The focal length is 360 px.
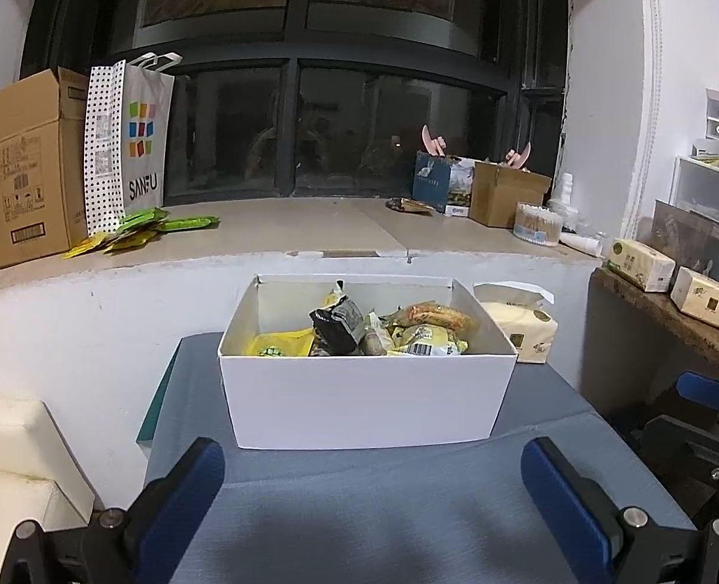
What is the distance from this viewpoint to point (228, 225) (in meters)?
0.705

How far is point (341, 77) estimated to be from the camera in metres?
0.954

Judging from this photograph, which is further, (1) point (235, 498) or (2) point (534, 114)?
(2) point (534, 114)

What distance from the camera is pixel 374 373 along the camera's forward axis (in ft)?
1.052

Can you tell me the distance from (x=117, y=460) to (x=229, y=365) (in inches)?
24.71

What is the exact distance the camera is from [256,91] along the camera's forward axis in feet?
3.013

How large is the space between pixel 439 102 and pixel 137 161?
89.7 centimetres

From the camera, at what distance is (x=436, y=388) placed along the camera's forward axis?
1.099 feet

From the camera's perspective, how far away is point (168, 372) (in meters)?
0.566

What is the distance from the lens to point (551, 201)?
87.9cm

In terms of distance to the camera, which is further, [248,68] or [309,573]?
[248,68]

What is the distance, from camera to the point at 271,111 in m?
0.951

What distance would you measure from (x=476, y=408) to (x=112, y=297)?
570mm

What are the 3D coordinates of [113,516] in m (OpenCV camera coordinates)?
(-0.063, 0.052, 0.061)

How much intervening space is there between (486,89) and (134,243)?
3.656ft

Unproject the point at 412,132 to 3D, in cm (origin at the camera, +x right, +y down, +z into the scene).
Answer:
(16.2, -51.4, 106.7)

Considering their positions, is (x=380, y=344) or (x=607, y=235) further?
(x=607, y=235)

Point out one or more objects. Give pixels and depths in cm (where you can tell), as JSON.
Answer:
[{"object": "window ledge", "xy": [276, 229]}, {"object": "SANFU bag", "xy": [138, 147], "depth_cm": 73.0}, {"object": "white open box", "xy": [365, 399], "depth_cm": 33.2}, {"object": "blue-grey tablecloth", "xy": [382, 546], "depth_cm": 25.5}, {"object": "cluttered shelf", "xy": [705, 317]}]
